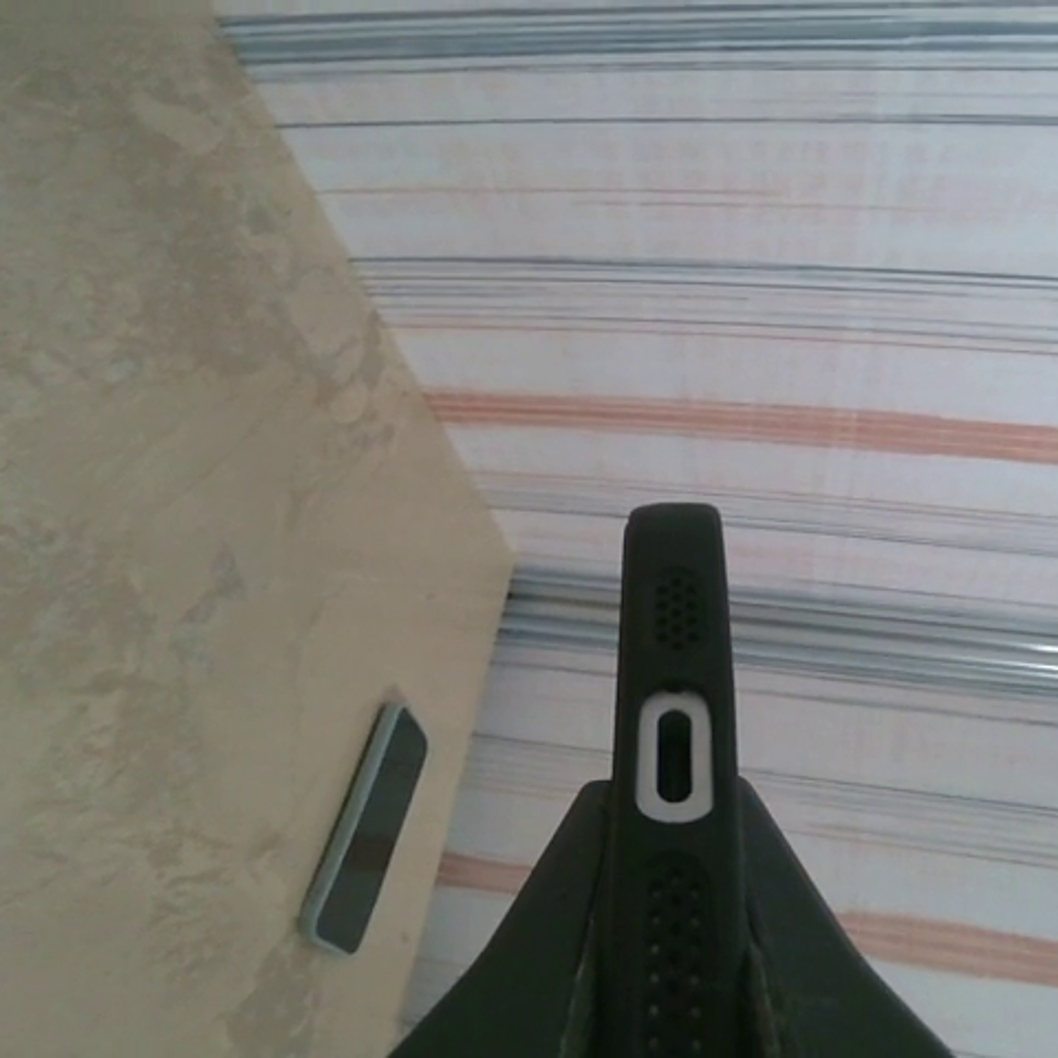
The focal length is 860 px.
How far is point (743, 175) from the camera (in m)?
0.398
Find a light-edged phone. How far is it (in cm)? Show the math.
Position in the image: (338, 909)
Edge pixels: (323, 947), (409, 713)
Size in the image = √((409 - 323)² + (947 - 713)²) = 249 px
Real size ≈ 14.8 cm
Depth = focal length × real size / size in the image = 860 × 14.8 / 249 = 51.1 cm
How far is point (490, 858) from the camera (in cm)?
75.5
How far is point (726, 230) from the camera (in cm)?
42.9
